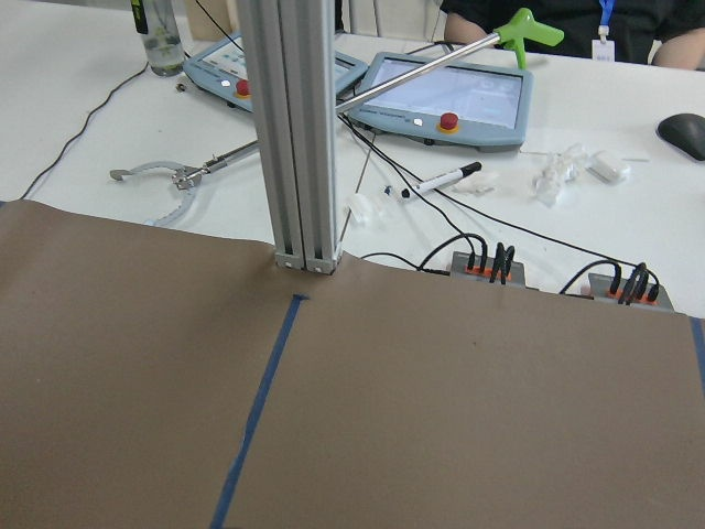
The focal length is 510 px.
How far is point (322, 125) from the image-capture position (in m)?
0.40

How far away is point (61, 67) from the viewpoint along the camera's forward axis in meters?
1.02

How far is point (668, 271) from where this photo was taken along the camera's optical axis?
68.1 cm

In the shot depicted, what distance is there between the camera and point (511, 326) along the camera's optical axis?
0.51 m

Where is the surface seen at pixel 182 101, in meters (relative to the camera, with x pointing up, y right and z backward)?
(0.297, -0.316, -0.940)

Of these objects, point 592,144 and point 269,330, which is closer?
point 269,330

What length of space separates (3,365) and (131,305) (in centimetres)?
12.6

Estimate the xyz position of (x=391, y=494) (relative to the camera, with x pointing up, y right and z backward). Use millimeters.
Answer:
(-188, 31, -414)

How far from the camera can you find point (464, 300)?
532mm

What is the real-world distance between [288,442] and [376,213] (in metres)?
0.40

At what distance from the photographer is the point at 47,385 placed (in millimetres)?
475

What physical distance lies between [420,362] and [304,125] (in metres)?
0.24

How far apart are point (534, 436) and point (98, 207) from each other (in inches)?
26.53

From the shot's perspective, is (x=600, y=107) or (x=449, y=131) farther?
(x=600, y=107)

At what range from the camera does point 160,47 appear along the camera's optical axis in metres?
0.95

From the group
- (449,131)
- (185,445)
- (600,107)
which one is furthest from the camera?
(600,107)

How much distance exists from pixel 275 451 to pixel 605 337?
333 mm

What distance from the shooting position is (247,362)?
0.49m

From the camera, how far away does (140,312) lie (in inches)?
20.64

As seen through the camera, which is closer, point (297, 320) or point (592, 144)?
point (297, 320)

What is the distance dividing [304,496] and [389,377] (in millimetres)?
128

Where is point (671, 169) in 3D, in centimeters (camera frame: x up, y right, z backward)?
(14.9, 50.6, -81.0)

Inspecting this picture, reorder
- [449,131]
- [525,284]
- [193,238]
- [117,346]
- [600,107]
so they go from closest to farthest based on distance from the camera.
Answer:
[117,346] < [193,238] < [525,284] < [449,131] < [600,107]
